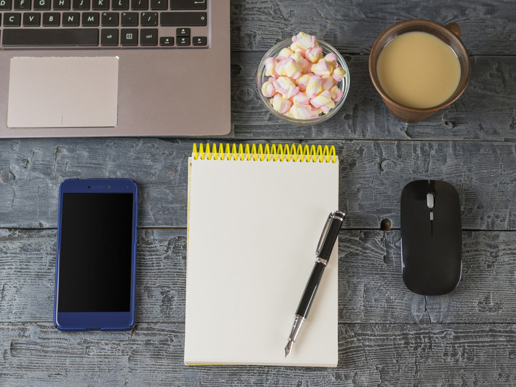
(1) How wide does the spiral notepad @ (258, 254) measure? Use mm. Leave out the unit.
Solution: 144
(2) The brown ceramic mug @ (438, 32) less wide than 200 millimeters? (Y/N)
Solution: Y
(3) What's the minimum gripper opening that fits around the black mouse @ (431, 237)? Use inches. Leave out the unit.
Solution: 2.2
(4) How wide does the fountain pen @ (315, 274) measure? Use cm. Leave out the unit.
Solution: 1.1
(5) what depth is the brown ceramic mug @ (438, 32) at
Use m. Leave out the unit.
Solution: 0.478
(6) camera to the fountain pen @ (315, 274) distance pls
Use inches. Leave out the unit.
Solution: 19.0
